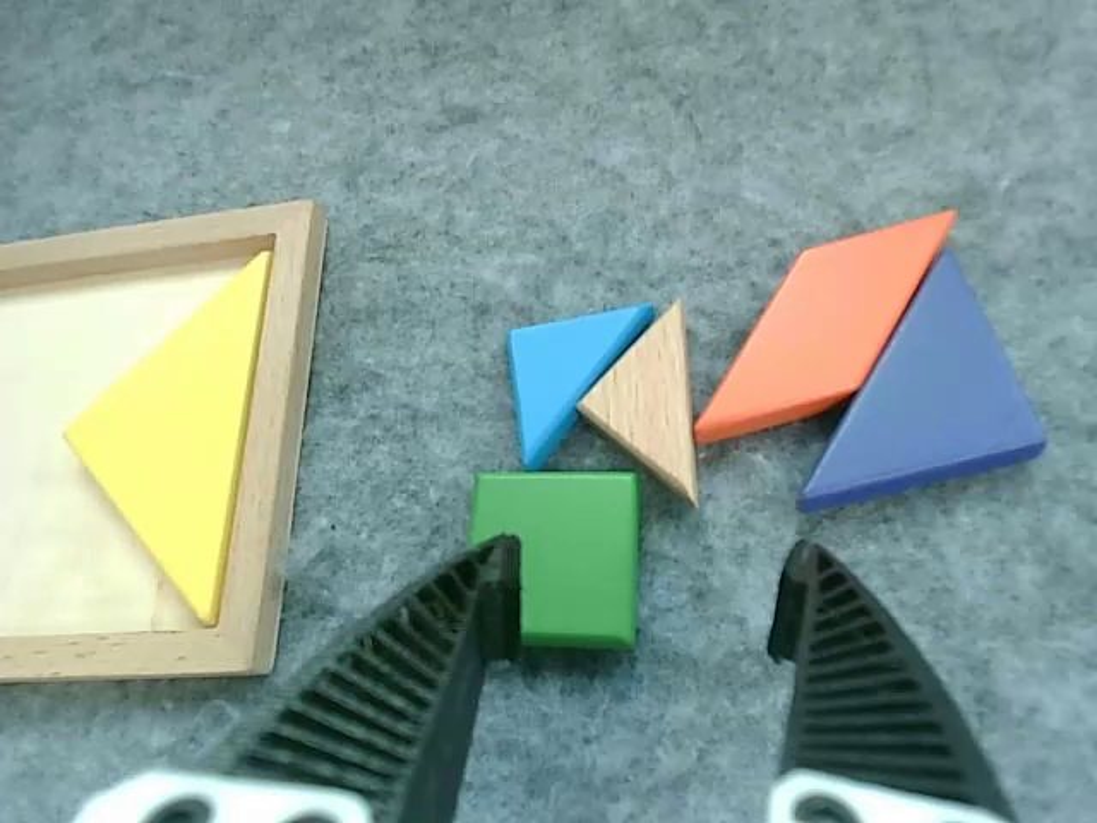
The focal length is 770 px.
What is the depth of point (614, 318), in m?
0.173
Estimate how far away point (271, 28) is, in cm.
25.0
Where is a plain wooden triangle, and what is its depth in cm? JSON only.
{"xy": [652, 412], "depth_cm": 16.1}
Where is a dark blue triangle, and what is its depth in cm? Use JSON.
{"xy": [926, 412], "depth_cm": 14.9}
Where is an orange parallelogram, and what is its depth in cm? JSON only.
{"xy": [823, 347], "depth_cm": 16.0}
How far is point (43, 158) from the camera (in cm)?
24.8
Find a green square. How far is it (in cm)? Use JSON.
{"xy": [556, 558], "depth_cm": 15.4}
